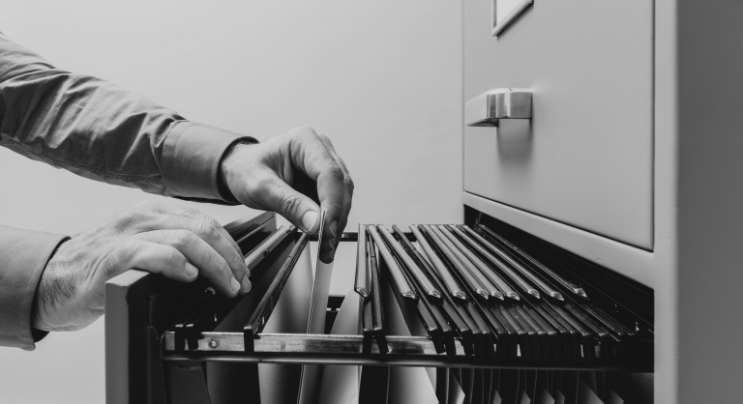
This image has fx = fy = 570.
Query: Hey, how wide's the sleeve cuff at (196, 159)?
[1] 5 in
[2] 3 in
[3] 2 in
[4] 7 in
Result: [2] 3 in
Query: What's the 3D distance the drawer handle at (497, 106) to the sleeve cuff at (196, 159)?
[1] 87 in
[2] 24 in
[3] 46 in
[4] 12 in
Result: [4] 12 in
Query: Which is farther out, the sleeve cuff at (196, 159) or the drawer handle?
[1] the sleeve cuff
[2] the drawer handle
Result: [1] the sleeve cuff
